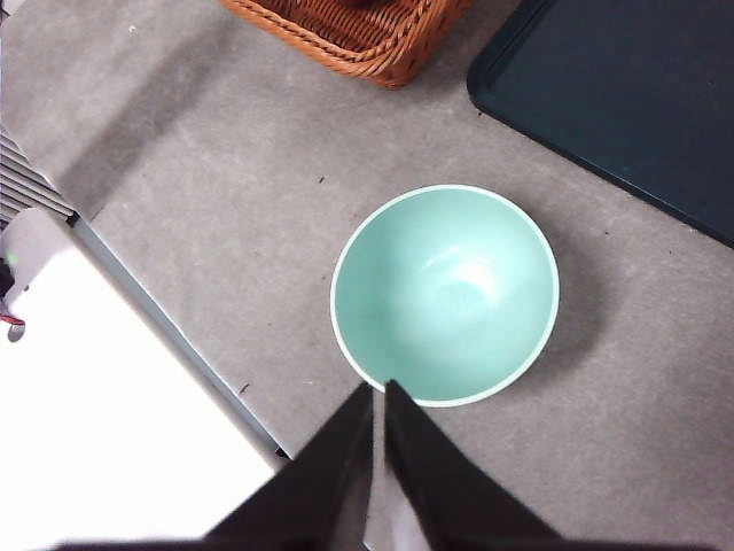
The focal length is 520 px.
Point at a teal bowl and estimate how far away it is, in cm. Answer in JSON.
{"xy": [444, 284], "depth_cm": 32.6}
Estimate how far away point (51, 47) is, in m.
0.551
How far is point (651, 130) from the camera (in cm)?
31.0
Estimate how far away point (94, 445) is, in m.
0.370
